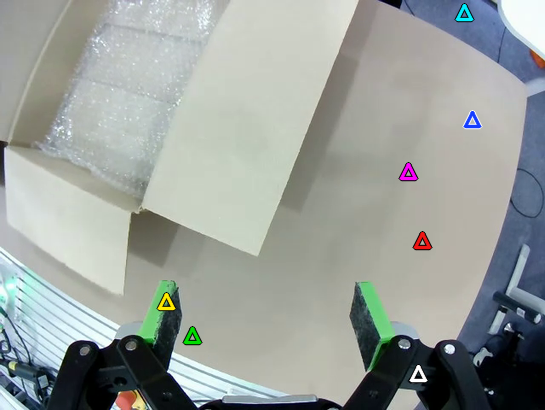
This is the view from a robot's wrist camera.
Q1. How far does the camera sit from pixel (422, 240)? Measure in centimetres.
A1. about 38.6 centimeters

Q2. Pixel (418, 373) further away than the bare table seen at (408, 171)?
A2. nope

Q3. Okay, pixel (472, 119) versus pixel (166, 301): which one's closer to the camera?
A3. pixel (166, 301)

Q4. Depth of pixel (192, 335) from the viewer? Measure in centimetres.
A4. about 41.3 centimeters

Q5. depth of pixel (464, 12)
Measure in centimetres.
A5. about 113.9 centimeters

